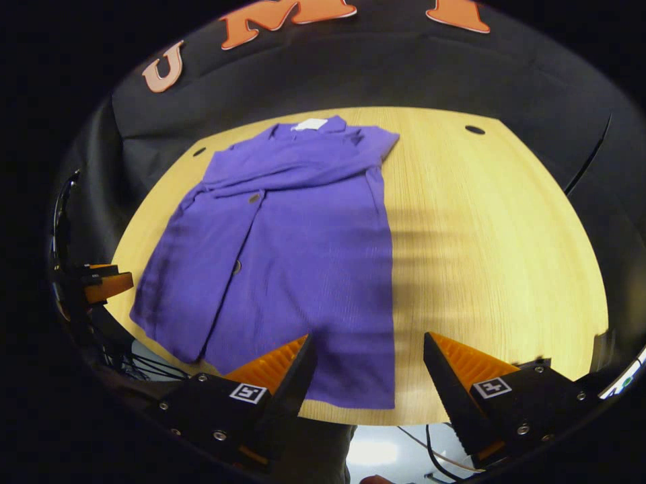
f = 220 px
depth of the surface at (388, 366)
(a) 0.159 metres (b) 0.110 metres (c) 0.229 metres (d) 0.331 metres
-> a
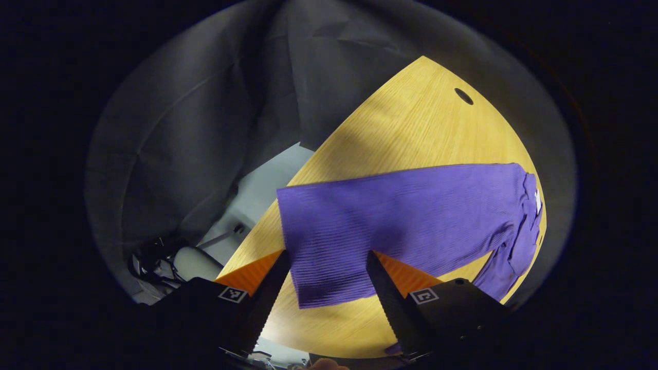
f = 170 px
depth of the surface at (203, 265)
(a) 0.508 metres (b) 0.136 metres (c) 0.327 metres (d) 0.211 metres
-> c
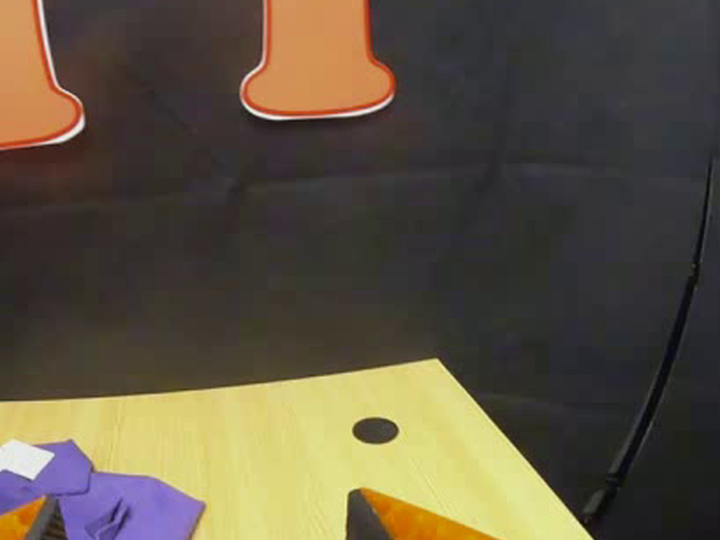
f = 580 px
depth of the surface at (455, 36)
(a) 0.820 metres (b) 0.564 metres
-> b
